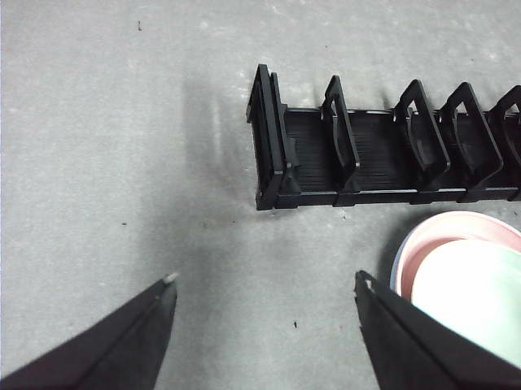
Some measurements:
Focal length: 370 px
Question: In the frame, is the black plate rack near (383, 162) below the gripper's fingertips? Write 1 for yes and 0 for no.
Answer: 0.

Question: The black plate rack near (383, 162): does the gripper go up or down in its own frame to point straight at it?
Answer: You'd move down.

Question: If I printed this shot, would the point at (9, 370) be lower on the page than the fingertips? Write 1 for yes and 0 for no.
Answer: 1.

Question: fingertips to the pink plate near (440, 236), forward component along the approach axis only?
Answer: 9.8 in in the pointing direction.

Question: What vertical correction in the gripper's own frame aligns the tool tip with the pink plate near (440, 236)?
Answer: Shift 4.2 in down.

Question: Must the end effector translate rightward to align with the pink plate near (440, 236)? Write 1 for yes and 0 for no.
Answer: 1

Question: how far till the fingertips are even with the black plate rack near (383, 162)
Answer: The black plate rack near (383, 162): 12.2 in.

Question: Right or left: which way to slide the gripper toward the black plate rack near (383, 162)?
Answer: My answer: right.

